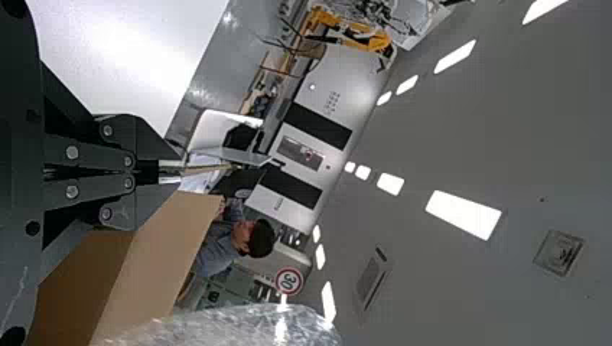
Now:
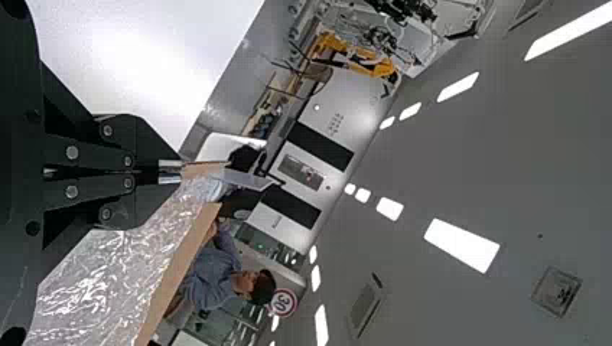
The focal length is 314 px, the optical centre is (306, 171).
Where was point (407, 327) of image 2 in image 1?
[413, 297]
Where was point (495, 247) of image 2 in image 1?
[497, 213]
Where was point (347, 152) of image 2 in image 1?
[345, 130]
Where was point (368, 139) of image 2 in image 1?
[366, 115]
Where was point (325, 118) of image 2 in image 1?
[321, 97]
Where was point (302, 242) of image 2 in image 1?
[305, 223]
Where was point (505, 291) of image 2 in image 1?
[508, 256]
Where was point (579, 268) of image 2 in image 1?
[581, 229]
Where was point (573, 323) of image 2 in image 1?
[575, 282]
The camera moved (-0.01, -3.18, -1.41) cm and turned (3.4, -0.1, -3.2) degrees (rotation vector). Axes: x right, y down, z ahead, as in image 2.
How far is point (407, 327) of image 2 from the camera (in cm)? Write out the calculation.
Match in image 1: (413, 297)
Lens distortion: small
Corrected for the turn = (413, 297) rotated by (-3.4, 0.1, 3.2) degrees = (409, 325)
Shift in x = 409 − 407 = 2 px, too small to triangulate
Depth by eye ≈ 306.4 cm
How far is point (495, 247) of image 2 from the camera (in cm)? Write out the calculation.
Match in image 1: (497, 213)
Lens distortion: small
Corrected for the turn = (497, 213) rotated by (-3.4, 0.1, 3.2) degrees = (497, 243)
Shift in y = 243 − 247 = -4 px, too small to triangulate
Depth by eye ≈ 253.3 cm
